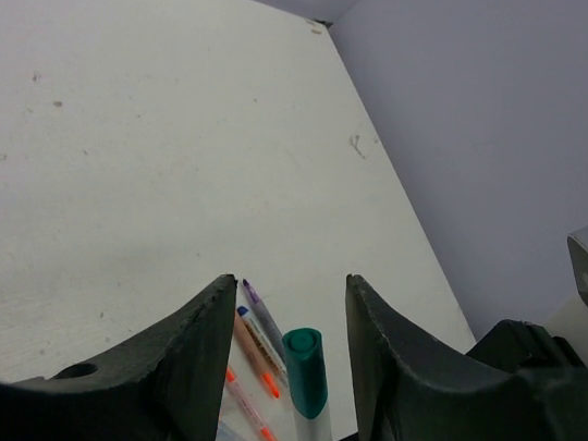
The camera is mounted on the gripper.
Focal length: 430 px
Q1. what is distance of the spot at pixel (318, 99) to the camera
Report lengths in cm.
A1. 66.5cm.

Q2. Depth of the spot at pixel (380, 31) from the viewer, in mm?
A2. It's 784mm away.

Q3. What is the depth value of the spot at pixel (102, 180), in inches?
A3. Approximately 14.4in.

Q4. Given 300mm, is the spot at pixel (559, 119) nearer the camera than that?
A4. No.

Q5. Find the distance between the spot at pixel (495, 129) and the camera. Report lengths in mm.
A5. Looks like 676mm.

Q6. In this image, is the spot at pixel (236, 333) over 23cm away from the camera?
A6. Yes.

